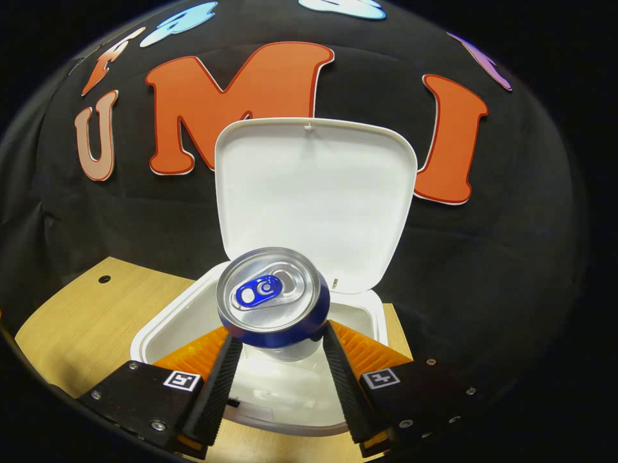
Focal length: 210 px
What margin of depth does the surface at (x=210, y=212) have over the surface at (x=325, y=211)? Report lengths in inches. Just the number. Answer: 7.7
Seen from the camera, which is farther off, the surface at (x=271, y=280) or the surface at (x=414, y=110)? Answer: surface at (x=414, y=110)
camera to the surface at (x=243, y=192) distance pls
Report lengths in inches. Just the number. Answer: 7.2
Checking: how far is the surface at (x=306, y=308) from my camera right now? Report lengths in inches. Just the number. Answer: 3.8
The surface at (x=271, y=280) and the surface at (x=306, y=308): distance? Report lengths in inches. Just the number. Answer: 0.9
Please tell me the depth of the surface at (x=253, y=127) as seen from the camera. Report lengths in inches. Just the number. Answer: 6.0
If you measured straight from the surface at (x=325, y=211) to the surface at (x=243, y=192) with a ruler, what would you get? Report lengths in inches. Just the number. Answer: 3.0
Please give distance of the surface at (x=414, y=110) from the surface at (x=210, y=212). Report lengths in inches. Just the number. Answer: 16.8
